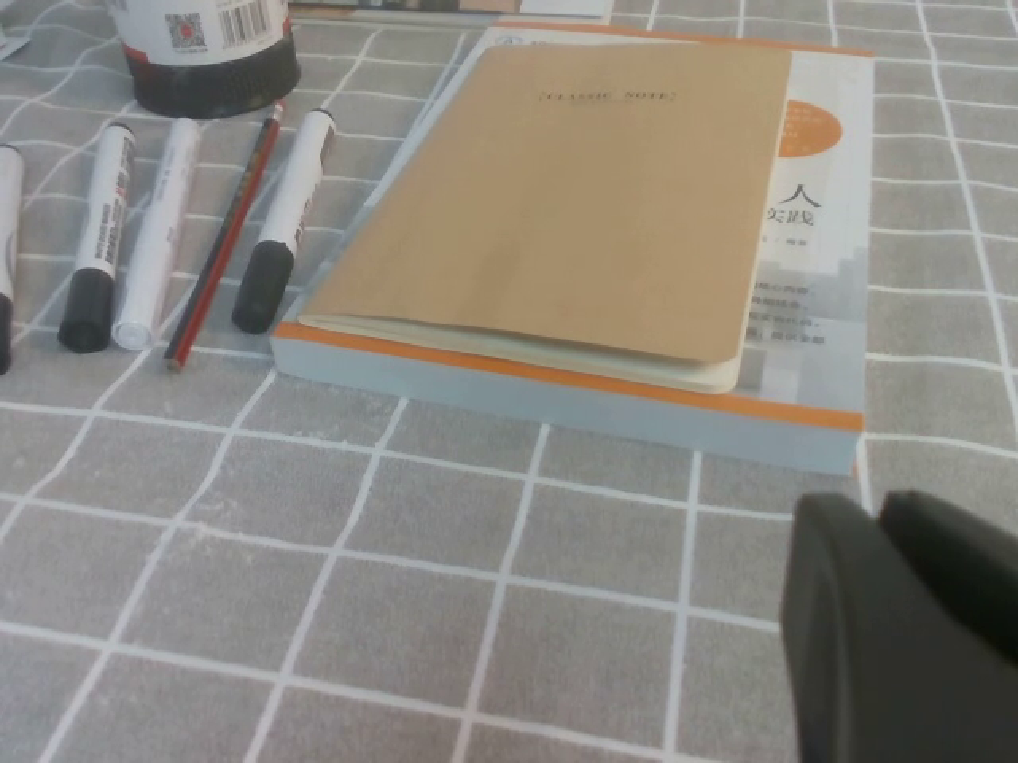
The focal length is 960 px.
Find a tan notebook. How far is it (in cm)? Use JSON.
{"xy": [575, 215], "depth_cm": 33.7}
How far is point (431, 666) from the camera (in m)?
0.24
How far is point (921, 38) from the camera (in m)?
0.50
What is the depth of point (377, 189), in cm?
37.7
